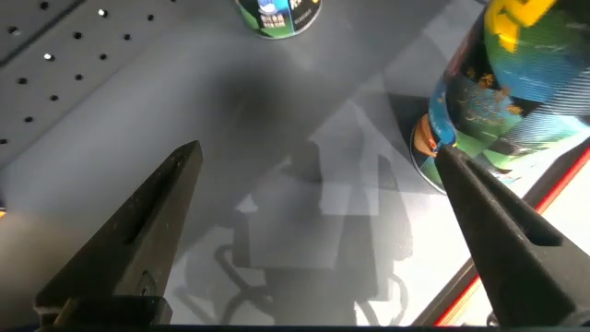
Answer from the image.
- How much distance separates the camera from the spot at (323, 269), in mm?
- The spot at (323, 269) sits about 174 millimeters away.
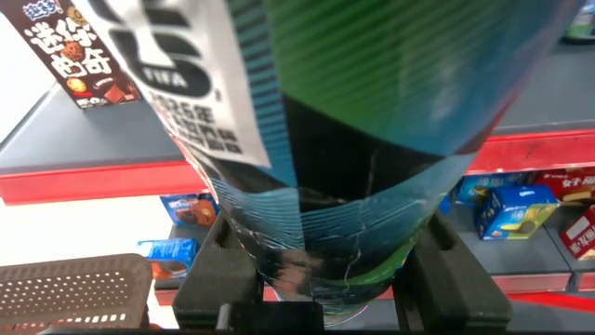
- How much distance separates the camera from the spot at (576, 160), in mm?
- The spot at (576, 160) sits about 310 millimeters away.
